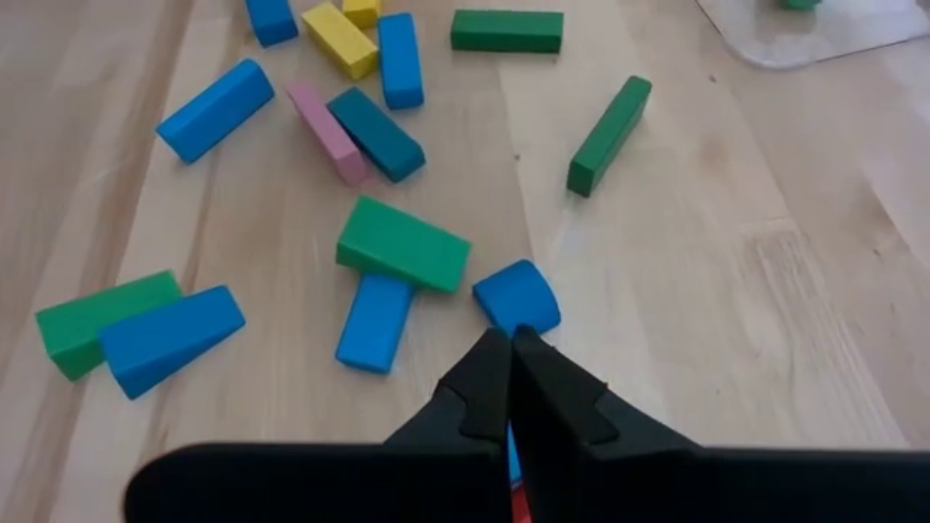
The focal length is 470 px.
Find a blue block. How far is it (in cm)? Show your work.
Position in the image: (221, 108)
Opposite edges: (172, 146), (264, 73)
Apparent size = sqrt((264 - 172)^2 + (146 - 73)^2) = 117 px
Physical size ≈ 7.3 cm
Distance from the camera = focal length * physical size / apparent size = 470 * 7.3 / 117 = 29.3 cm
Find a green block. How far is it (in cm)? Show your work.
Position in the image: (393, 244)
Opposite edges: (344, 227), (464, 267)
Apparent size = sqrt((464 - 344)^2 + (267 - 227)^2) = 126 px
Physical size ≈ 6.1 cm
Distance from the camera = focal length * physical size / apparent size = 470 * 6.1 / 126 = 22.8 cm
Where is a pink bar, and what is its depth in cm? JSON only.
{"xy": [340, 147], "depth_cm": 26.4}
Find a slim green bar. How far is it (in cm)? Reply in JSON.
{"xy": [596, 154], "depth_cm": 24.9}
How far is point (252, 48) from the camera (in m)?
0.349
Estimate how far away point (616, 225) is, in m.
0.255
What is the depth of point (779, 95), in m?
0.288
